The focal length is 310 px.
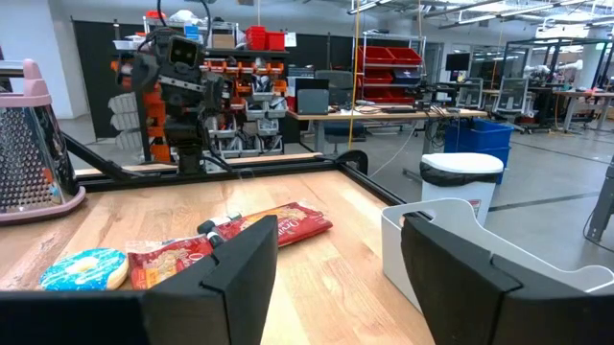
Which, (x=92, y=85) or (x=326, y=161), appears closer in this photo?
(x=326, y=161)

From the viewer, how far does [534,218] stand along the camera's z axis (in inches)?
90.47

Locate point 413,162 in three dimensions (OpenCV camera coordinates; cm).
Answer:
(115.9, -14.6, 345.4)

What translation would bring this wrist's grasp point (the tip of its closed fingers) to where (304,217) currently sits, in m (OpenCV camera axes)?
(-0.018, 0.048, 0.393)

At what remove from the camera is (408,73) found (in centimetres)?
388.1

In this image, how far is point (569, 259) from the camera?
181.1 centimetres

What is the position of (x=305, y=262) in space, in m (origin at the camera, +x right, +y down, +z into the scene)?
(-0.005, 0.116, 0.419)

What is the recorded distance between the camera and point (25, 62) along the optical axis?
47.1 cm

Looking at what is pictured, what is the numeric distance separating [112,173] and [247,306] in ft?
2.286

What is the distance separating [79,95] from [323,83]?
3540mm

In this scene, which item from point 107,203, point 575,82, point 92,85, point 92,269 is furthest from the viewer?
point 575,82

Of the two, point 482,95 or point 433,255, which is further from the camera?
point 482,95

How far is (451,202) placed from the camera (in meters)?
0.411

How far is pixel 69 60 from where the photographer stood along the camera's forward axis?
3.803 m

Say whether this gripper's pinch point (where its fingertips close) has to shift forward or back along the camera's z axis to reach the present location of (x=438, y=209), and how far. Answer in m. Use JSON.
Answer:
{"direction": "forward", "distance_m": 0.302}

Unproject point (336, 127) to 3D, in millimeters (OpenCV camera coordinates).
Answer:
(232, -406, 2669)

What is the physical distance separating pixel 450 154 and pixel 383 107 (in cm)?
90.6

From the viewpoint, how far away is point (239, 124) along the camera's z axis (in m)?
2.265

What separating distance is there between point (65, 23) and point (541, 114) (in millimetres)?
6751

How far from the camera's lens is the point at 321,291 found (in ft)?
1.189

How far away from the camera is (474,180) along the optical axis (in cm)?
165.2

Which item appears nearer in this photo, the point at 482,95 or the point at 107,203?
the point at 107,203

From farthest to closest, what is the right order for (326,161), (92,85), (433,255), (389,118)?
(92,85), (389,118), (326,161), (433,255)

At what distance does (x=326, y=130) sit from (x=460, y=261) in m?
2.609

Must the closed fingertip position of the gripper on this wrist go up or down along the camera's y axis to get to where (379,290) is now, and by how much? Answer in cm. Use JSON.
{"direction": "down", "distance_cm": 11.7}

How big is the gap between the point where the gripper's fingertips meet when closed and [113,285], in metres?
0.347

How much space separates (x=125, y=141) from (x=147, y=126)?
0.876ft
